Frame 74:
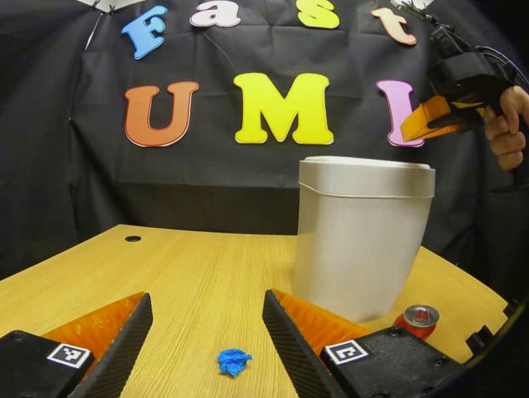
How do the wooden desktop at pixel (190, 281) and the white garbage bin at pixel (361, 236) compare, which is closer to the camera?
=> the white garbage bin
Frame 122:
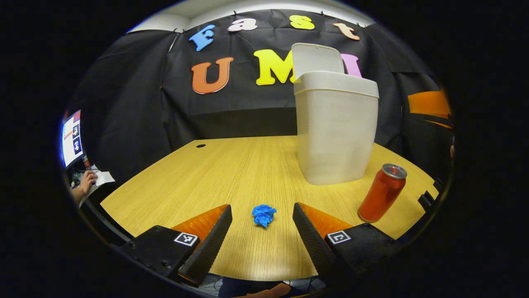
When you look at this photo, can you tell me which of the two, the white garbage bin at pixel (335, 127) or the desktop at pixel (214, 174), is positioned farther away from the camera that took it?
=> the desktop
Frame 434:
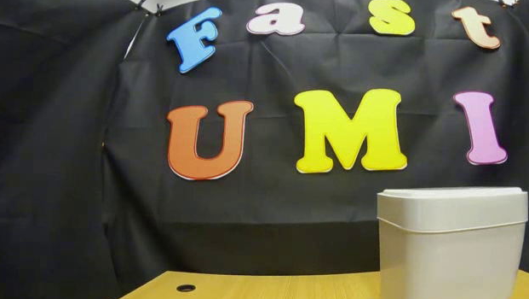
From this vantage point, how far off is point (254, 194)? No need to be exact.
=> 77 cm
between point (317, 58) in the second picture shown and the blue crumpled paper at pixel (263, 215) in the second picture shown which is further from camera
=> point (317, 58) in the second picture shown
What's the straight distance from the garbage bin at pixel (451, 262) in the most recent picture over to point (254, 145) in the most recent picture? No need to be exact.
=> 66 cm
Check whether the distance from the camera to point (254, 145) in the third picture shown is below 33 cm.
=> no
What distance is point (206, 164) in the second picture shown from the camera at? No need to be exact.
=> 43 cm
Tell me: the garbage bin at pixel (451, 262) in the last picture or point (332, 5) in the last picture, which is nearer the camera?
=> the garbage bin at pixel (451, 262) in the last picture
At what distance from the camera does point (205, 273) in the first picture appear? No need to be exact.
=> 49 cm
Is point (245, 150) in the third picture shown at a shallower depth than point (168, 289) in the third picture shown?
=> no
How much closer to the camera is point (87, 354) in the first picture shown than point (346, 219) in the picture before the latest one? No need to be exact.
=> 12 cm
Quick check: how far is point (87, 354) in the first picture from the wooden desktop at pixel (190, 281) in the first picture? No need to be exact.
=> 42 cm
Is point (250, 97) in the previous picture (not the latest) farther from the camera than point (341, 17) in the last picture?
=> no
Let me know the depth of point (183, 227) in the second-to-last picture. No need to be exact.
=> 8 cm
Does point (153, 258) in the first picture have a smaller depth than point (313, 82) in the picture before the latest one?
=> no
